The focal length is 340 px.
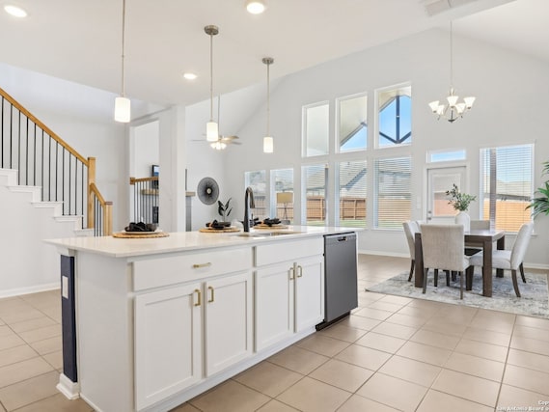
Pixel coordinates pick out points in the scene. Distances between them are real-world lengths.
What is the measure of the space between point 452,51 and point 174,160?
5.82 m

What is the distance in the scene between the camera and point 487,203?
6558mm

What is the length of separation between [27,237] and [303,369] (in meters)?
4.07

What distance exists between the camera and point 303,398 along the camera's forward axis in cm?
201

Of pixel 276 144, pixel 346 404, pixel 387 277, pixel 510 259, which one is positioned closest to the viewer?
pixel 346 404

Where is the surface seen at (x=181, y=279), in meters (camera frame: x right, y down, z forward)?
(-0.51, 0.41, 1.88)

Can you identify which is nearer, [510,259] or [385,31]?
[385,31]

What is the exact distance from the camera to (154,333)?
1748mm

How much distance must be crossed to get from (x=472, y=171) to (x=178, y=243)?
642cm

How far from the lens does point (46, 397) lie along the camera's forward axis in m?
2.03

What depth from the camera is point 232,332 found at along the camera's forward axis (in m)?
2.17

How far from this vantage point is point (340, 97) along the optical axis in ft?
27.9

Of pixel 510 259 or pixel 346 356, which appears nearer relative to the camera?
pixel 346 356

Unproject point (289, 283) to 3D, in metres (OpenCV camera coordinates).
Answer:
(0.12, 0.61, 2.67)

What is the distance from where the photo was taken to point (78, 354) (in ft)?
6.67

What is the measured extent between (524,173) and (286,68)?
193 inches

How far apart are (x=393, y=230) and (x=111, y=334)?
6.86 meters

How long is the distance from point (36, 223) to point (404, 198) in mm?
6825

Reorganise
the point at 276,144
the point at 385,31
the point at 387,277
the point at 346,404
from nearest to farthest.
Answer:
the point at 346,404 → the point at 385,31 → the point at 387,277 → the point at 276,144

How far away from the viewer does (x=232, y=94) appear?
892 centimetres

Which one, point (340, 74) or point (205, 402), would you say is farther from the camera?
point (340, 74)

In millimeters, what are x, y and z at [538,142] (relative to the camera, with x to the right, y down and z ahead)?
(4609, -1111, 5982)

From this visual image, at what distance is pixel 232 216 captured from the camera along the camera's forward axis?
416 inches
